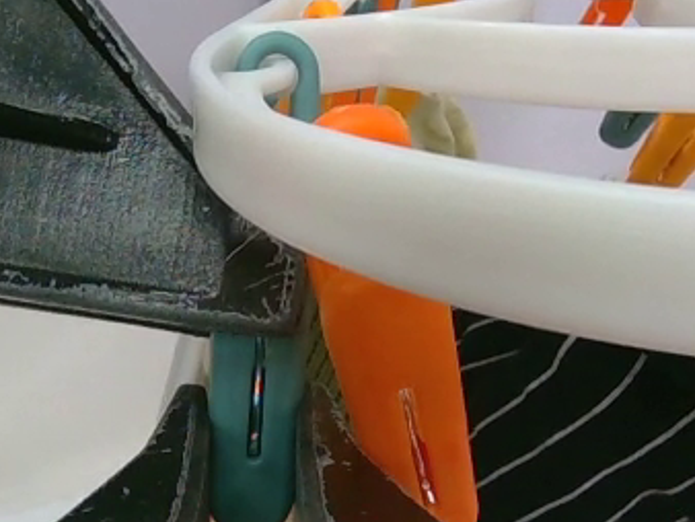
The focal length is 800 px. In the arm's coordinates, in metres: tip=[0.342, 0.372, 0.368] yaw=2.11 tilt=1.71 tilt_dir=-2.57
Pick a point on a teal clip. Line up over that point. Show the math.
Teal clip: pixel (253, 436)
Spot straight below the gripper: below the picture
Error right in the picture ≈ -0.005 m
Error up in the picture ≈ -0.019 m (measured parallel to the ground, though from here the point appears above the landing spot)
Picture right, in the arm's axes = (cos(yaw), sin(yaw)) = (cos(2.11), sin(2.11)) = (-0.513, 0.858)
Picture up, in the arm's axes = (-sin(yaw), cos(yaw)) = (-0.858, -0.513)
Move = error right * picture right + error up * picture up = -0.005 * (-0.513, 0.858) + (-0.019) * (-0.858, -0.513) = (0.019, 0.005) m
Goal = tip + move = (0.342, 0.372) + (0.019, 0.005) = (0.361, 0.377) m
Length of the move = sqrt(0.019^2 + 0.005^2) = 0.01965 m
Already lined up (within 0.02 m)? 0.01965 < 0.02, so yes
